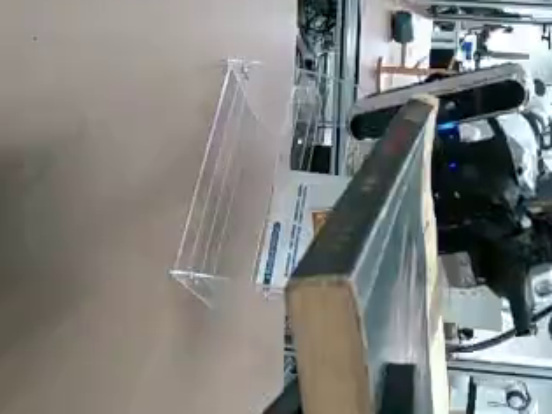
<question>Tell me the distance between the book at (363, 276) and point (41, 271). (in centimeters) Round it.</question>
<answer>The estimated distance from point (41, 271) to the book at (363, 276) is 54 centimetres.</answer>
<question>Let me know the depth of point (123, 48). (in centimeters) Round it.</question>
<answer>The distance from the camera to point (123, 48) is 71 centimetres.</answer>
<question>Would you say point (176, 351) or the book at (363, 276) is farther from the camera?</question>
<answer>Of point (176, 351) and the book at (363, 276), the camera is farther from point (176, 351).</answer>
<question>In three-dimensional space, how far apart are point (123, 48) and point (230, 348), in centimeters? Round it.</question>
<answer>The distance of point (123, 48) from point (230, 348) is about 55 centimetres.</answer>
<question>Could you tell me how far apart point (286, 179) and point (249, 313) really are, in centimeters? Round it.</question>
<answer>Going straight from point (286, 179) to point (249, 313) covers 31 centimetres.</answer>
<question>What's the camera's distance to point (249, 313), in centimeters? Round it.</question>
<answer>Relative to the camera, point (249, 313) sits at a depth of 116 centimetres.</answer>
<question>What is the distance between point (127, 125) and point (176, 351), measured point to point, in centimeters? Round it.</question>
<answer>The segment joining point (127, 125) and point (176, 351) has a length of 32 centimetres.</answer>
